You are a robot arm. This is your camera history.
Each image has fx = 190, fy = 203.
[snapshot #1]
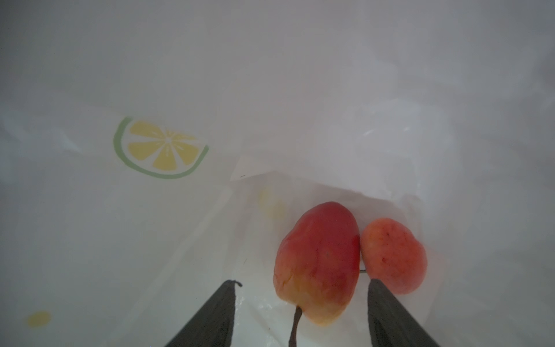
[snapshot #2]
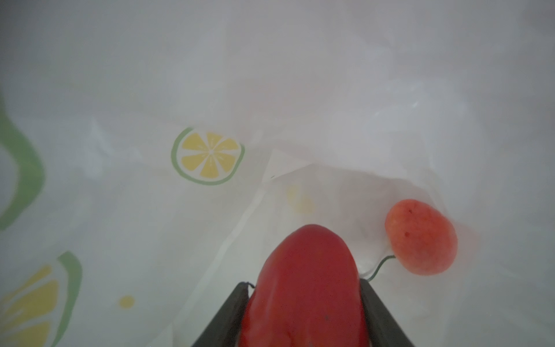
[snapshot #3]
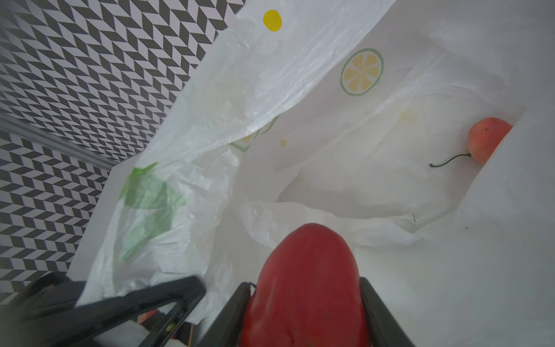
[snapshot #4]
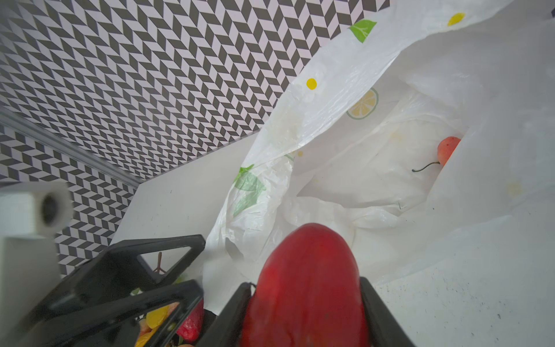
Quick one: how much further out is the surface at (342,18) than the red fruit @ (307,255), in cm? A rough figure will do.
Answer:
30 centimetres
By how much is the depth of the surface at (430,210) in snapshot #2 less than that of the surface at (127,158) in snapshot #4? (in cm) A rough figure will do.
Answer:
52 centimetres
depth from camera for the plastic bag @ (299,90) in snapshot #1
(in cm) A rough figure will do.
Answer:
20 centimetres
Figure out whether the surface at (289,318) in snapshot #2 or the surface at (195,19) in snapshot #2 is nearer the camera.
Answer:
The surface at (289,318) in snapshot #2
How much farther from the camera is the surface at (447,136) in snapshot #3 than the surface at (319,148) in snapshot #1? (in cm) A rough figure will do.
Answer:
6 centimetres
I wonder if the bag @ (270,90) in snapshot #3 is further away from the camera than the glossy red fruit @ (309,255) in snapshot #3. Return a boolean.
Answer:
True
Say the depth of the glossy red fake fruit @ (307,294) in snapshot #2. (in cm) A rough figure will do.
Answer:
7 centimetres
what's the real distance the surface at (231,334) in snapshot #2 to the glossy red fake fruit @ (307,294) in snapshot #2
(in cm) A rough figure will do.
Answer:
3 centimetres
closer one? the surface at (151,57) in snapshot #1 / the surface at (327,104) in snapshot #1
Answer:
The surface at (327,104) in snapshot #1
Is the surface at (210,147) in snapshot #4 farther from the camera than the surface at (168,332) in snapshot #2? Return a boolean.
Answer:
True
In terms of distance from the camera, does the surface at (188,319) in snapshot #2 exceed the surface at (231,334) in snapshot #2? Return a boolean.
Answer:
True
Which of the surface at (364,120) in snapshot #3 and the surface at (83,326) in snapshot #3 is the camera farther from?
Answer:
The surface at (364,120) in snapshot #3
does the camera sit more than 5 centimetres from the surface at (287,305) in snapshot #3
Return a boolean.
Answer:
True
